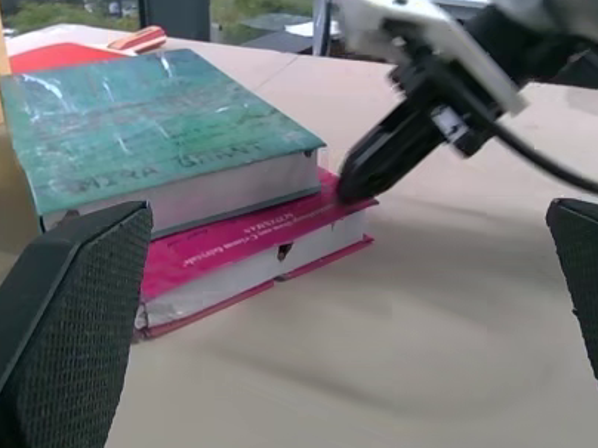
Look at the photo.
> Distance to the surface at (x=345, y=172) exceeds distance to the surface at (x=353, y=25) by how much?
50 millimeters.
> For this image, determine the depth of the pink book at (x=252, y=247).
311 millimeters.
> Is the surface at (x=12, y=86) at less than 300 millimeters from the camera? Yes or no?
No.
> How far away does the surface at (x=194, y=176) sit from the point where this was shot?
317 millimeters.
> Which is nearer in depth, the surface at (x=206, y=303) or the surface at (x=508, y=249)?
The surface at (x=206, y=303).
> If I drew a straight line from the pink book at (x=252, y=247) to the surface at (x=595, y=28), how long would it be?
210 millimeters.
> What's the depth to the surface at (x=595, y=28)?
289 millimeters.
